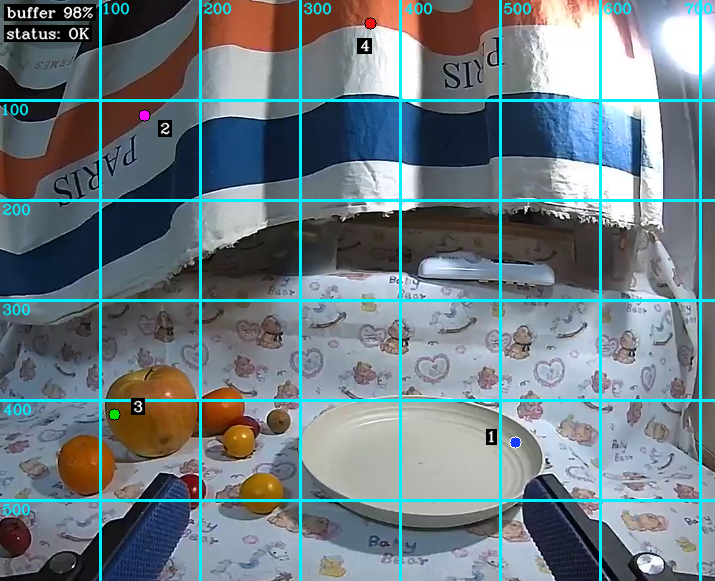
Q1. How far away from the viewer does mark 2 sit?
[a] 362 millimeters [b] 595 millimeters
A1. [a] 362 millimeters

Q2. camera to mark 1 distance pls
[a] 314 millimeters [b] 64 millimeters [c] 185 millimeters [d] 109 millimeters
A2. [a] 314 millimeters

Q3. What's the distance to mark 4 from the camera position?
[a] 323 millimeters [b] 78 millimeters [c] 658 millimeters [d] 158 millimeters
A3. [a] 323 millimeters

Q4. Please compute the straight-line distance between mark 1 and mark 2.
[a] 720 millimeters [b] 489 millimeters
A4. [b] 489 millimeters

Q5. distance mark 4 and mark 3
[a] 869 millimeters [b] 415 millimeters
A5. [b] 415 millimeters

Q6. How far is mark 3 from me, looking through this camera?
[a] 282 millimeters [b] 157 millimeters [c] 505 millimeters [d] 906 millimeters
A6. [a] 282 millimeters

